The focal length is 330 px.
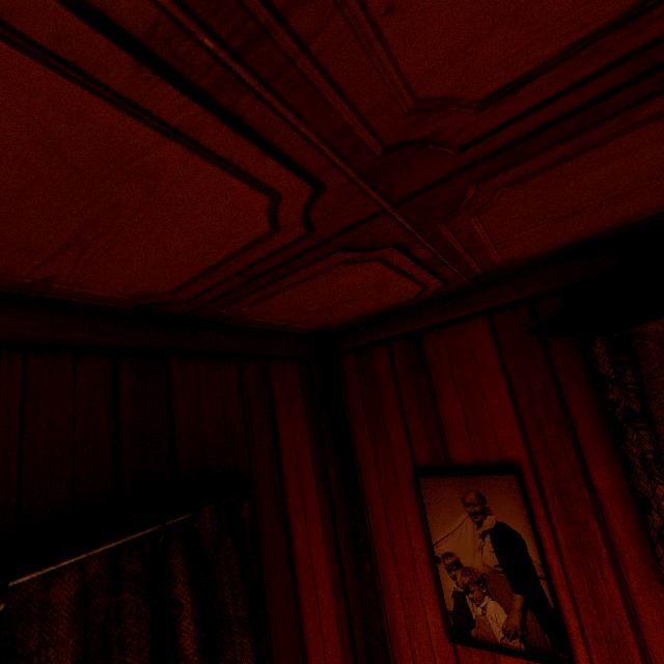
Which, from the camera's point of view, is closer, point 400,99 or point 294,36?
point 294,36

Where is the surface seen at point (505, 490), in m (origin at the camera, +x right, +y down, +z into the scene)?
(0.66, 0.60, 1.26)

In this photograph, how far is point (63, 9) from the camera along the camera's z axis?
0.31 metres

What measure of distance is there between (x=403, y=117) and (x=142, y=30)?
335mm

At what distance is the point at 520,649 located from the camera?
3.89ft

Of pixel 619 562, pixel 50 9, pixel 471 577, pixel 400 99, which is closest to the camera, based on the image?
pixel 50 9

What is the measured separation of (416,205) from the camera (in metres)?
0.72

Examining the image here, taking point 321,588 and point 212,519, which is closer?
point 212,519

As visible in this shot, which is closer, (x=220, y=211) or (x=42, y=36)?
(x=42, y=36)

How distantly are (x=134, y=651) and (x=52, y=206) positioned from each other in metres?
0.94

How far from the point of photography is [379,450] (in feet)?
5.17

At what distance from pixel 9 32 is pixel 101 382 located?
82 centimetres

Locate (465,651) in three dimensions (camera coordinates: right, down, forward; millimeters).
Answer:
(519, 1242, 1292)

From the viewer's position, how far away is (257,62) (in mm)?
381

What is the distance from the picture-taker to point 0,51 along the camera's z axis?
329mm

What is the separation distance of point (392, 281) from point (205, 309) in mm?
644

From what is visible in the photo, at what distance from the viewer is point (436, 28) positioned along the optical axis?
38 centimetres

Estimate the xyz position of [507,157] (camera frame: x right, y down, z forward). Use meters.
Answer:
(0.33, -0.33, 0.62)

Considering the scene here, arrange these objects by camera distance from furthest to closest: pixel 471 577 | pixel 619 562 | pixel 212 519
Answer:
pixel 471 577, pixel 619 562, pixel 212 519

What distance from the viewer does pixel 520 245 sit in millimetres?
1041

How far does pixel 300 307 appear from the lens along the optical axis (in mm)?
1261

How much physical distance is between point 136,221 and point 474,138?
616 mm

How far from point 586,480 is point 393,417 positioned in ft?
2.37
